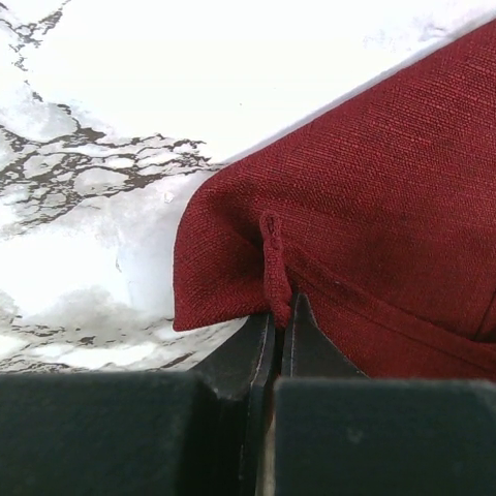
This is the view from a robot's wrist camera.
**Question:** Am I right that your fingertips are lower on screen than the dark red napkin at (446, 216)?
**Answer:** Yes.

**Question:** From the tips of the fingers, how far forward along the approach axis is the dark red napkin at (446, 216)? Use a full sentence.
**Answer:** The forward offset of the dark red napkin at (446, 216) from the gripper's fingertips along the gripper's pointing direction is 3.4 cm.

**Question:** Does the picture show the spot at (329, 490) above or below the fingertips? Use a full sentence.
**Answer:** The spot at (329, 490) appears below the fingertips in the picture.

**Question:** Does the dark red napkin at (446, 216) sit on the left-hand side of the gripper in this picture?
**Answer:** No.

